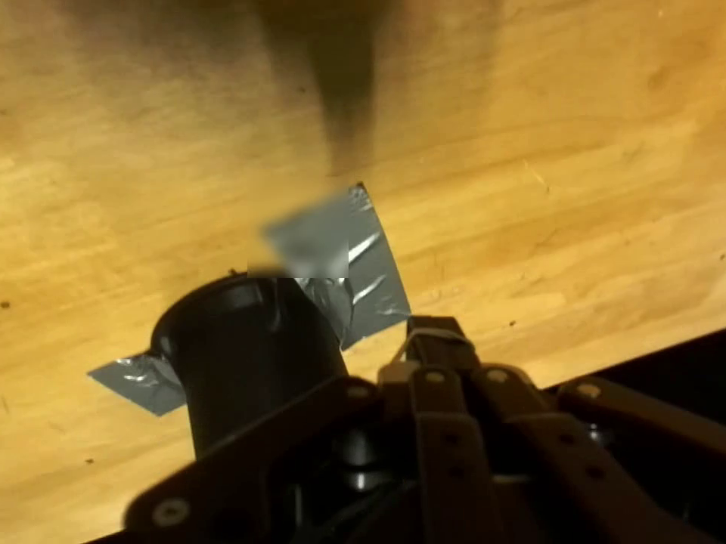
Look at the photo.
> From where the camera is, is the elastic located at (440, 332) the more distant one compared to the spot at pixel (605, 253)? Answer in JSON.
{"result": false}
